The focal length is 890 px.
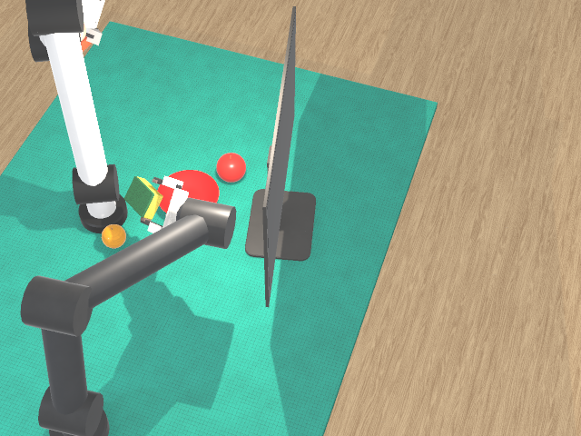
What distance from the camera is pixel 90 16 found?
2.261 m

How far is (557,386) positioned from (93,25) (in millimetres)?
1801

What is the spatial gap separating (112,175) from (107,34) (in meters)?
0.752

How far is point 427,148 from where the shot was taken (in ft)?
11.360

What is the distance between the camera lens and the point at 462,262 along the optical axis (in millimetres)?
3141

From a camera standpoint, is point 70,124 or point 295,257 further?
point 295,257

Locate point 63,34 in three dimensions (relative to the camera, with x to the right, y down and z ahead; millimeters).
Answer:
(-481, -389, 1887)

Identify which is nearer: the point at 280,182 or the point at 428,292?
the point at 280,182

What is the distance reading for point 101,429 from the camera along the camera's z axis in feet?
6.458

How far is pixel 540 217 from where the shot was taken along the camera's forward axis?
10.709 feet

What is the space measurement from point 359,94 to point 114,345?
1.046 meters

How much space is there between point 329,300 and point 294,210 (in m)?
0.286

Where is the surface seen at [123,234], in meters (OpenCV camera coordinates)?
(-0.427, 0.043, 2.275)

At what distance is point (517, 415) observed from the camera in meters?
2.796

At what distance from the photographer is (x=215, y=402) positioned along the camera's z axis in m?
2.046

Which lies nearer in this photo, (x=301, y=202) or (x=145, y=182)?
(x=145, y=182)

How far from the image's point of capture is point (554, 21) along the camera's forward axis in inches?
154.08
